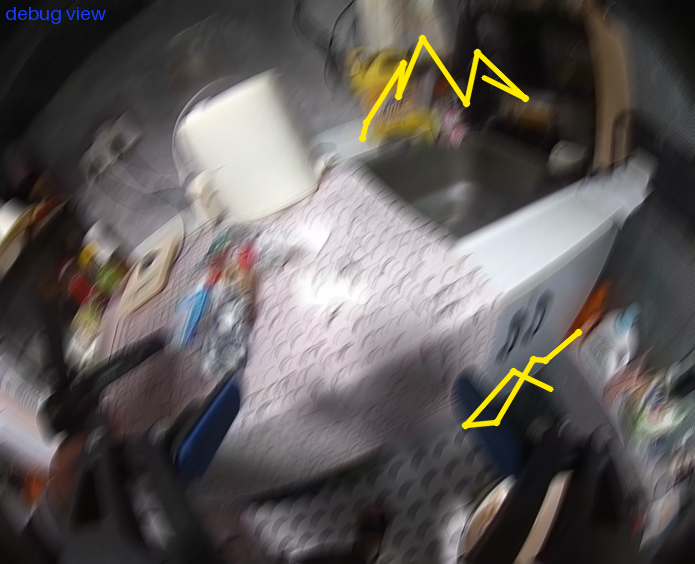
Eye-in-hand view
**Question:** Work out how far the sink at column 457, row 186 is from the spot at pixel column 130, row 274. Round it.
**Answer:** Looks like 89 centimetres.

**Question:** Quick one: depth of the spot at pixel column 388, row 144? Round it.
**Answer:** Around 55 centimetres.

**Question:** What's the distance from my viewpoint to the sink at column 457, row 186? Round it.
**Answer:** Close to 59 centimetres.

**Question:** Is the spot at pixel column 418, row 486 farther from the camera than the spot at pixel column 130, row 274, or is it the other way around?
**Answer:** That's the spot at pixel column 418, row 486.

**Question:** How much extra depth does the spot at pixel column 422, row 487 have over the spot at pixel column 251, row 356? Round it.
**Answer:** Something like 54 centimetres.

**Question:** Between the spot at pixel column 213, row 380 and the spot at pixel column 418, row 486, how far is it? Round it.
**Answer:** Roughly 96 centimetres.

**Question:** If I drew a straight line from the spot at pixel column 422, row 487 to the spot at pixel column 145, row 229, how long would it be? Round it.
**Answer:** Looks like 130 centimetres.

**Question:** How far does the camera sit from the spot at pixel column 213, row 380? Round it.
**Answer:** 28 centimetres, roughly.

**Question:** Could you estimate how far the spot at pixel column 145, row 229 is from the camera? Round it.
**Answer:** Roughly 58 centimetres from the viewpoint.

